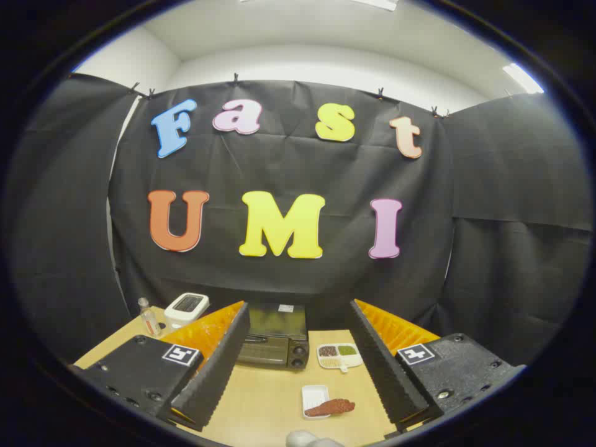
closer to camera: the surface at (233, 164) or the surface at (390, 356)?
surface at (390, 356)
What is the direct line distance between the surface at (212, 124) and the surface at (422, 310) (inches)? Leave out the unit.
59.4
Checking: how far is the surface at (356, 290) from my camera right now (inches)? Leave out the unit.
32.3
what's the real distance the surface at (284, 274) to the surface at (166, 232)
[inches] Leave out the unit.
22.3
Compute the depth of the surface at (422, 310) in camera coordinates. [inches] Leave out the unit.
32.1
